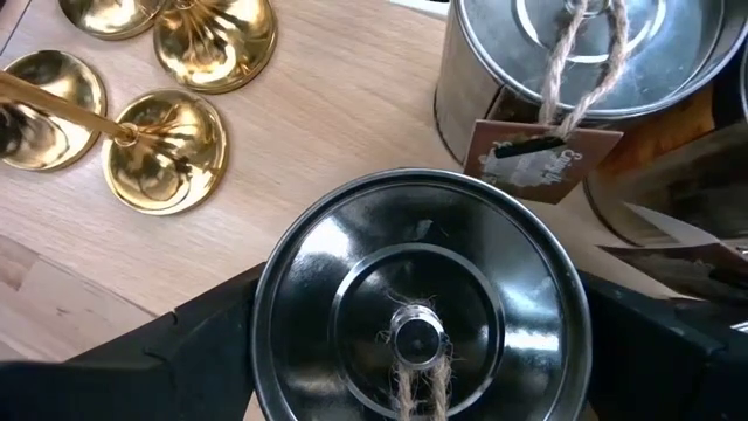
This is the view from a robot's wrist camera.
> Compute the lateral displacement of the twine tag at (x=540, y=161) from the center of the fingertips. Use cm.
right: 3.7
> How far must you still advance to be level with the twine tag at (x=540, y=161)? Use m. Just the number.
0.016
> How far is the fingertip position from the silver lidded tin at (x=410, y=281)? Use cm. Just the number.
2.6
